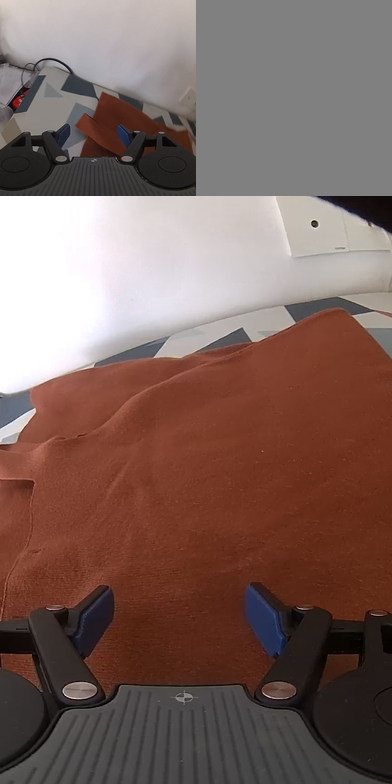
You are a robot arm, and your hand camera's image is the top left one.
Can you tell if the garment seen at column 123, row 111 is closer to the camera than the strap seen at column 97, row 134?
no

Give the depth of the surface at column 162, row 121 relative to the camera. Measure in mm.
380 mm

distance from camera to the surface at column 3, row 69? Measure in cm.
25.4 cm

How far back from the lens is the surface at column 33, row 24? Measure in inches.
9.9 in

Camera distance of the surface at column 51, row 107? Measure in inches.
10.3 in

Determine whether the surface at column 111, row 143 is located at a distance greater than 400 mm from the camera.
no

